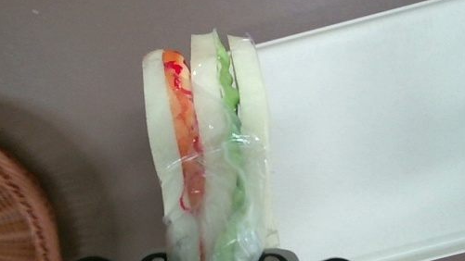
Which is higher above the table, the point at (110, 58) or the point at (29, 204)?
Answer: The point at (29, 204)
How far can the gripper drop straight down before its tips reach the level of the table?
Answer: About 20.6 centimeters
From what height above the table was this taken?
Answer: About 35.9 centimeters
